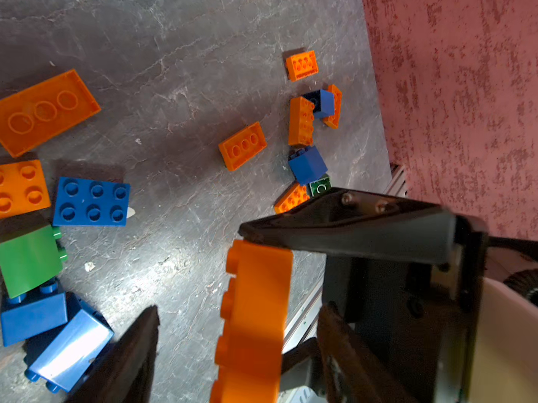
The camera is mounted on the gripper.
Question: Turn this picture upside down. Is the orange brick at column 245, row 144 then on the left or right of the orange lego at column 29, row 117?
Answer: left

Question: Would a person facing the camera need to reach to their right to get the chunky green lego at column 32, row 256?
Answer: yes

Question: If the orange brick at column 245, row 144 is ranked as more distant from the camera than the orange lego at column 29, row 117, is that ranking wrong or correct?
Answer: correct

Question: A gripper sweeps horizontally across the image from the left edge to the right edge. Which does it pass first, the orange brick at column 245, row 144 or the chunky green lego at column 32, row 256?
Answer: the chunky green lego

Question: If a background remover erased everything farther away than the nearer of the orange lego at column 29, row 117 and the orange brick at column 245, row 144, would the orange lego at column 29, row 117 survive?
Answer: yes

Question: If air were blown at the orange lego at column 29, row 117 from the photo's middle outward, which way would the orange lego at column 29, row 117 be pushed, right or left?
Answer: left

